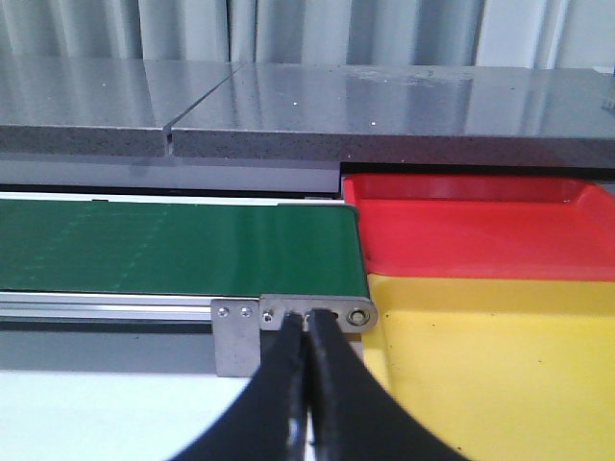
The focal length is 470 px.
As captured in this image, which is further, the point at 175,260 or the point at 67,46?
the point at 67,46

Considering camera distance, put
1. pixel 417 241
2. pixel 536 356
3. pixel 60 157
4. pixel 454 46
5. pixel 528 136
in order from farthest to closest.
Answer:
pixel 454 46 > pixel 60 157 > pixel 528 136 > pixel 417 241 > pixel 536 356

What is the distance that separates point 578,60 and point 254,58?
777mm

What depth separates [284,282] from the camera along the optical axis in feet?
1.116

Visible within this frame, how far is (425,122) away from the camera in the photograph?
643 millimetres

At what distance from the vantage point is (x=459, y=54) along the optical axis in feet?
3.900

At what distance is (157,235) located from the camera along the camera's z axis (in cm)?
40.1

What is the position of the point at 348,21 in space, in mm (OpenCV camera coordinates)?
(108, -485, 1169)

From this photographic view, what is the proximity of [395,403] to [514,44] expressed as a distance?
4.073ft

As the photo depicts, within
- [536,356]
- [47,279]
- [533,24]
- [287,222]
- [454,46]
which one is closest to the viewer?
[47,279]

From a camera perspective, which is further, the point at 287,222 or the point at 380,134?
the point at 380,134

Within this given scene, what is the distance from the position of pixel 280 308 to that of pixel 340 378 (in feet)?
0.806

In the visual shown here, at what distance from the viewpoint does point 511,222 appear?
579mm

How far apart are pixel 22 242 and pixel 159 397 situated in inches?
6.89

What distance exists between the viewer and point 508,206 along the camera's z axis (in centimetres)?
62.2

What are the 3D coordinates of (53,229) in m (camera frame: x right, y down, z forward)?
(-0.216, 0.008, 0.410)

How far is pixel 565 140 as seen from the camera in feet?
1.910

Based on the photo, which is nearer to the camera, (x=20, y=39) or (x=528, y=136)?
(x=528, y=136)

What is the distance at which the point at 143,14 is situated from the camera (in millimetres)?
1166

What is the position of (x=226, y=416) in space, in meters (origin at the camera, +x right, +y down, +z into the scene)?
(-0.012, 0.030, 0.072)

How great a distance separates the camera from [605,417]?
316mm

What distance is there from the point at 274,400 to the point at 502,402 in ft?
0.997
